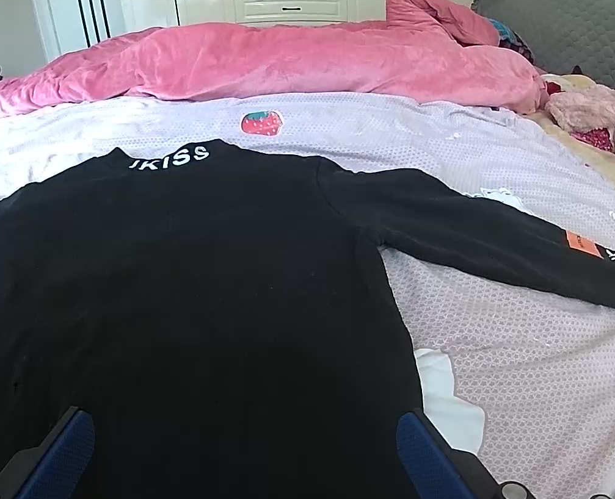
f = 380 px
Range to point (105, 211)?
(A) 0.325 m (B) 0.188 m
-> (A) 0.325 m
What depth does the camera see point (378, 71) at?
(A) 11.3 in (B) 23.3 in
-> (B) 23.3 in
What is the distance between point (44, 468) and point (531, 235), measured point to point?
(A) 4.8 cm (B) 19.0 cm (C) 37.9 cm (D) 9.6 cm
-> (C) 37.9 cm
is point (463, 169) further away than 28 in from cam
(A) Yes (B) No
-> (B) No
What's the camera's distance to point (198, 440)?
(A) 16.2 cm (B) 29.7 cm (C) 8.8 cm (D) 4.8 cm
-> (A) 16.2 cm
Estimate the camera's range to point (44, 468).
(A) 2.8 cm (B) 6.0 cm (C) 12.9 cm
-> (B) 6.0 cm
